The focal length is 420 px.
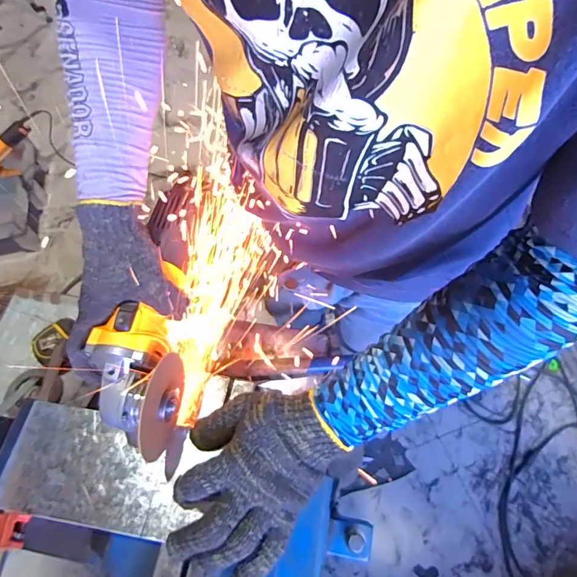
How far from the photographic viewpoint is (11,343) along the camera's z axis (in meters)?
0.752

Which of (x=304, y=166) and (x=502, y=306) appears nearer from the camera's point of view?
(x=502, y=306)

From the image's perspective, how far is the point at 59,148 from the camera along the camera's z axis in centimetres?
173.9

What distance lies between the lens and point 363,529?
1.627 ft

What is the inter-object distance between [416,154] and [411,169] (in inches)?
0.47

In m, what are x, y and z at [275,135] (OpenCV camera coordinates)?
(-0.010, -0.114, 0.313)

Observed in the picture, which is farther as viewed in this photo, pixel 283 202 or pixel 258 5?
pixel 283 202

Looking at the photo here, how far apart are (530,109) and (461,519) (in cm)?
111.7

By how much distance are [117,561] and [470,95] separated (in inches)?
17.75

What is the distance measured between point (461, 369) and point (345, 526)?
311mm

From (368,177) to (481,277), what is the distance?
4.11 inches

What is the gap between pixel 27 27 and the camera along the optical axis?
216.9cm

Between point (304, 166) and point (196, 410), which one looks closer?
point (304, 166)

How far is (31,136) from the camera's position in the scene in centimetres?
158.2

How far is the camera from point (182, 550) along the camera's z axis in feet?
1.133

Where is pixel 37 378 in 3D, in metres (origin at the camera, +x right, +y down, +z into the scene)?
(-0.424, 0.152, 0.700)

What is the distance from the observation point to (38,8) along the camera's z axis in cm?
218.8

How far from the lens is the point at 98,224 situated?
1.261ft

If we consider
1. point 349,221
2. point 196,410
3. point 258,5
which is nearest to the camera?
point 258,5

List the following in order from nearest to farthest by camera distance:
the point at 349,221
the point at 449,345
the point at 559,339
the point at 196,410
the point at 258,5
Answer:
1. the point at 258,5
2. the point at 559,339
3. the point at 449,345
4. the point at 349,221
5. the point at 196,410

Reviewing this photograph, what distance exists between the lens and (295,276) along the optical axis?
1.812 ft

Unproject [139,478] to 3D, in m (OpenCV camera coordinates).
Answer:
(-0.141, 0.179, 0.392)

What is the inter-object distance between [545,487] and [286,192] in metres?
1.152
